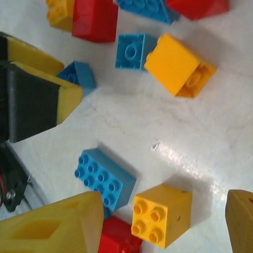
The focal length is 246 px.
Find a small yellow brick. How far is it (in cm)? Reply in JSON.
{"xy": [161, 214], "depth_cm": 17.7}
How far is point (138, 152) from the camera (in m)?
0.238
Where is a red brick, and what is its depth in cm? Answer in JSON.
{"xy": [95, 17], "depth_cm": 23.3}
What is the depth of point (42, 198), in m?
0.335
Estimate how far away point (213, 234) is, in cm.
19.4
